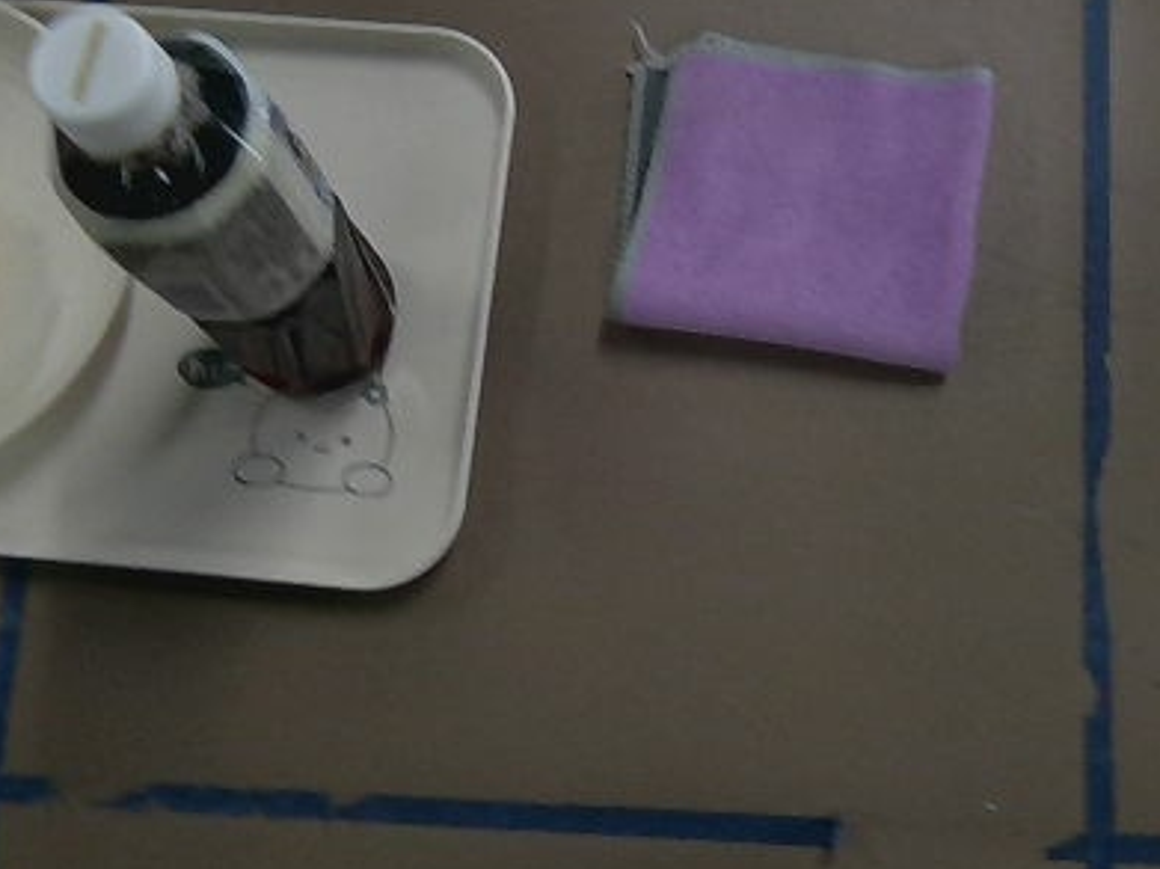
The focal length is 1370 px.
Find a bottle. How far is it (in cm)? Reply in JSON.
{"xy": [191, 179], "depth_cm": 35.4}
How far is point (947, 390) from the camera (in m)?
0.508
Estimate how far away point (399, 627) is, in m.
0.499
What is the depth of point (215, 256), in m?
0.375
